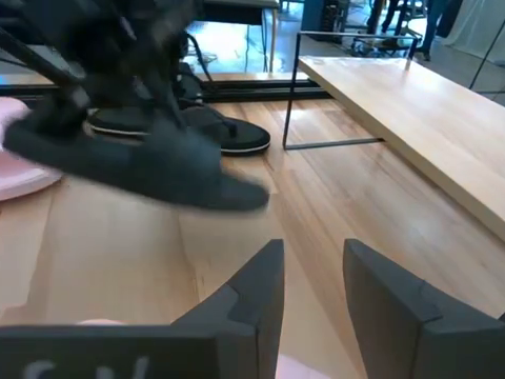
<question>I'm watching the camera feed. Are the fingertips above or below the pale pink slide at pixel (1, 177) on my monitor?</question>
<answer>below</answer>
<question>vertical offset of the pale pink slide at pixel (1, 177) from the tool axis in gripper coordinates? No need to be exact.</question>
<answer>7 centimetres down</answer>
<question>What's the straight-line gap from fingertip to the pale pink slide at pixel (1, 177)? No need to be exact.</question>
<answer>~44 centimetres</answer>
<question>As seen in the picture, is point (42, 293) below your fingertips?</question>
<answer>yes</answer>
